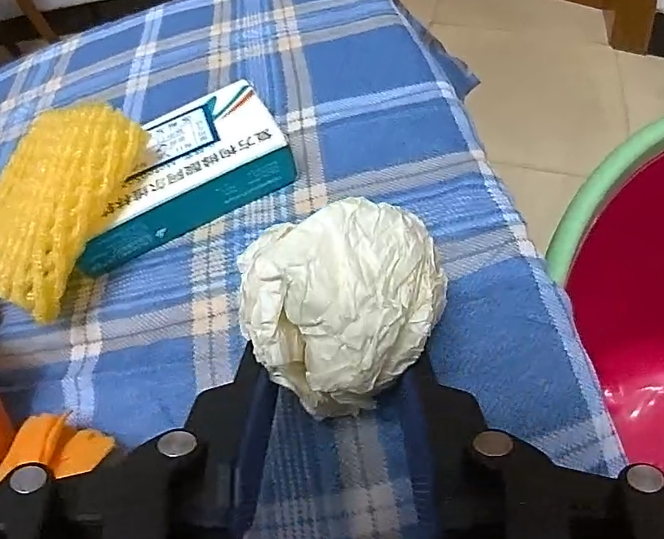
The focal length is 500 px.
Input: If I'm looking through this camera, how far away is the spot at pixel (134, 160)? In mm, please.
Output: 158 millimetres
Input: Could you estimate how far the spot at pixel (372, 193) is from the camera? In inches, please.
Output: 6.7 inches
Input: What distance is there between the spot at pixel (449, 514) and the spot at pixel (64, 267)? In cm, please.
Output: 13.1 centimetres
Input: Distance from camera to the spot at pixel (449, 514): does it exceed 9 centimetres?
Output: No
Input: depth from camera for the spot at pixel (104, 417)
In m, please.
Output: 0.139 metres
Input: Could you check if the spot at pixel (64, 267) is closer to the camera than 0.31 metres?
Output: Yes
